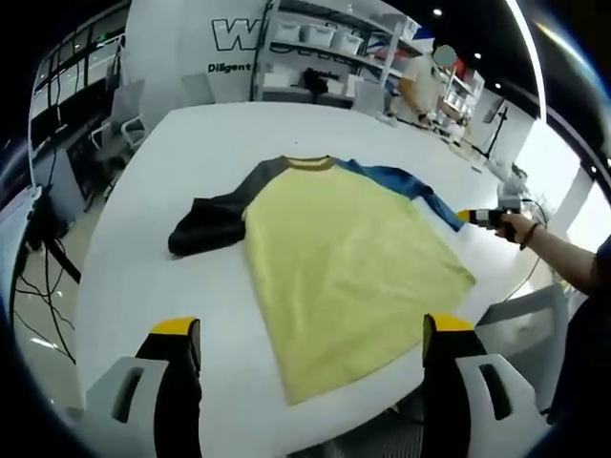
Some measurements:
Depth reading at the spot at (409, 261), in metres? A rough figure will do.
=> 0.30 meters
Depth of the yellow-bodied shirt at (339, 267) from the viewer, in metres? A rough figure will do.
=> 0.26 meters
Check whether the distance from the camera to the spot at (280, 189) exceeds 0.7 meters. Reply YES or NO.
=> NO
What's the depth of the spot at (340, 80) in this frame, in metres? A rough figure will do.
=> 2.13 meters
Tell me the distance from the viewpoint to the spot at (410, 195). I need it in metres. A rough figure will do.
=> 0.44 meters
From the camera's point of view, is the spot at (378, 211) or the spot at (333, 278) farther away?
=> The spot at (378, 211)
What is the distance between the camera and the spot at (243, 85), in metres? A rough figure will do.
=> 1.95 meters
